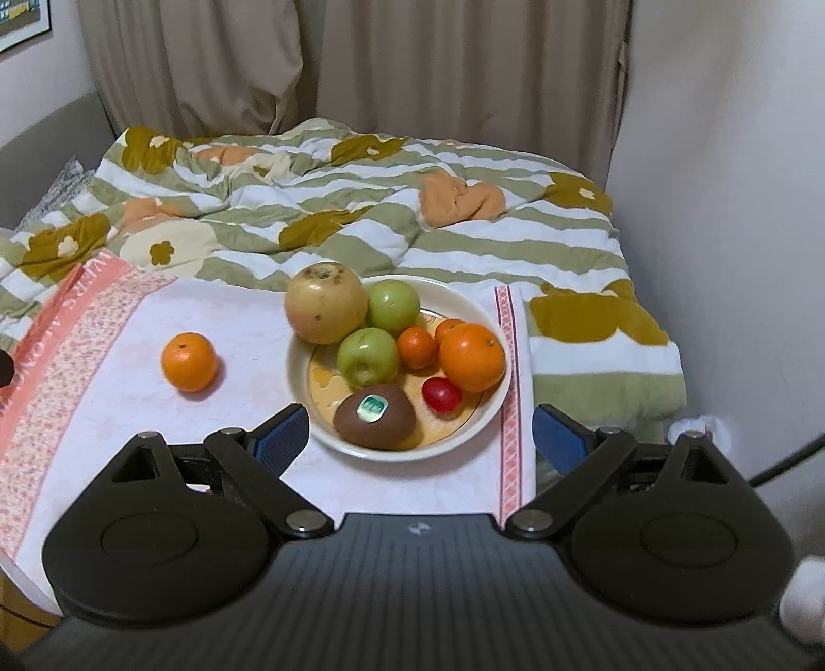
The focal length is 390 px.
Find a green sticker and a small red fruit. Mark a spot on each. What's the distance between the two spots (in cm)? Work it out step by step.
Green sticker: pixel (374, 406), depth ≈ 28.1 cm
Small red fruit: pixel (439, 392), depth ≈ 31.5 cm
Offset in the image plane ≈ 5.1 cm
Depth offset = 31.5 − 28.1 = 3.4 cm
Distance = √(offset in the image plane² + depth offset²) = √(5.1² + 3.4²) = 6.1 cm
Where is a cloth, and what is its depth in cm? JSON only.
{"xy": [90, 385], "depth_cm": 32.4}
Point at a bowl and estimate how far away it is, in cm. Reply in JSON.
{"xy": [442, 301], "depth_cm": 40.0}
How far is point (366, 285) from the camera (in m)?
0.395
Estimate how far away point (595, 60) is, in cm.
101.2
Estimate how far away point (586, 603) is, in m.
0.037
